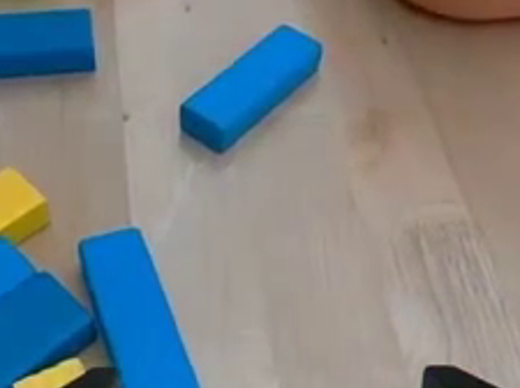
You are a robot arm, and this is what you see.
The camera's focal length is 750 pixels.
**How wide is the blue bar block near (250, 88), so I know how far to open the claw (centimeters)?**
2.7 cm.

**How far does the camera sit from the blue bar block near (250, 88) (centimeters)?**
33.0 cm.

